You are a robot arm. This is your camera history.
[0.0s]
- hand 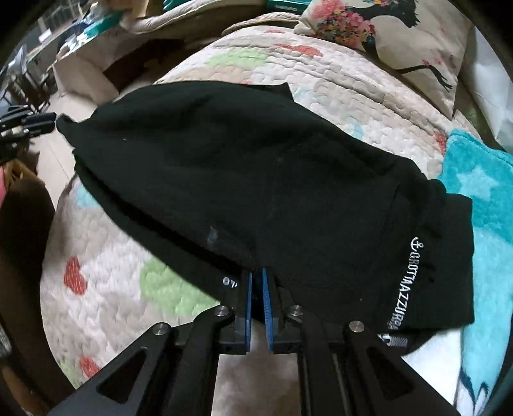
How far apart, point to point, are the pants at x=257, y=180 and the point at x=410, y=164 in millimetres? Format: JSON {"answer_mm": 154}
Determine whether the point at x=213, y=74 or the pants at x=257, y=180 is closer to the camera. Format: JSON {"answer": "pants at x=257, y=180"}
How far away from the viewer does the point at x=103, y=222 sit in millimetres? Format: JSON {"answer_mm": 157}
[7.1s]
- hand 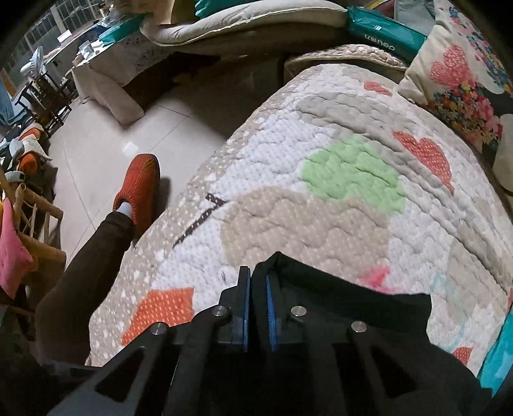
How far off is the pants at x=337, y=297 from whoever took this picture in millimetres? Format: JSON {"answer_mm": 117}
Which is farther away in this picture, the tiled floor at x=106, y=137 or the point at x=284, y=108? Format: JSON {"answer": "tiled floor at x=106, y=137"}
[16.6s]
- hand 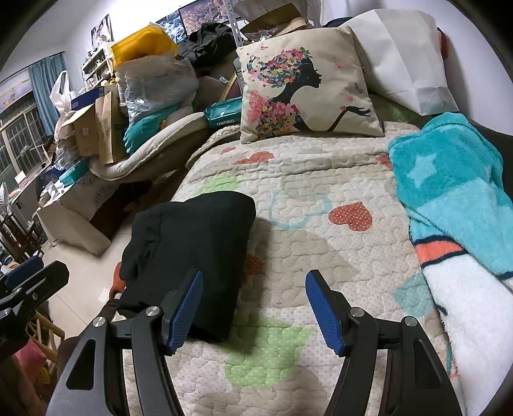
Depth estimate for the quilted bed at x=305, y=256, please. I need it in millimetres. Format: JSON {"answer_mm": 232}
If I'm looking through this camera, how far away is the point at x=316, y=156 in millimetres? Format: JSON {"answer_mm": 347}
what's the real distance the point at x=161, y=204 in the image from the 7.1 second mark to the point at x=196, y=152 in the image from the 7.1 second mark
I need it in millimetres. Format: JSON {"answer_mm": 212}
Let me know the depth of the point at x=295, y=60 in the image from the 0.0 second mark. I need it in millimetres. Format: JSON {"answer_mm": 226}
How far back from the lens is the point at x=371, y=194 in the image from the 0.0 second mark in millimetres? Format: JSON {"answer_mm": 142}
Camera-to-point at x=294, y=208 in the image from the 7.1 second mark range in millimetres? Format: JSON {"answer_mm": 152}
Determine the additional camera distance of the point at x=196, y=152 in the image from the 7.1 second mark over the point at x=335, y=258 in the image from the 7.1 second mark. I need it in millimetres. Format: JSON {"answer_mm": 497}
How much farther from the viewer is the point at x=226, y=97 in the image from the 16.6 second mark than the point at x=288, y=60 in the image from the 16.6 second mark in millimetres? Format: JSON {"answer_mm": 354}
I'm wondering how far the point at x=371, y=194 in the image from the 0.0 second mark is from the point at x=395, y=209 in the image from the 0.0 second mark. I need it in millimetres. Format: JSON {"answer_mm": 26}
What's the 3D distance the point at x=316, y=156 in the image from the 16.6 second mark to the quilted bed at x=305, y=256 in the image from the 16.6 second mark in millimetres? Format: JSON {"answer_mm": 210}
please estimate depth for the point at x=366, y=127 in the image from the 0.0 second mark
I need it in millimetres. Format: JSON {"answer_mm": 192}
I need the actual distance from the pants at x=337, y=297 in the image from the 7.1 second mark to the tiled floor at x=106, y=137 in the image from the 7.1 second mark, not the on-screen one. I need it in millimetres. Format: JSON {"answer_mm": 1179}
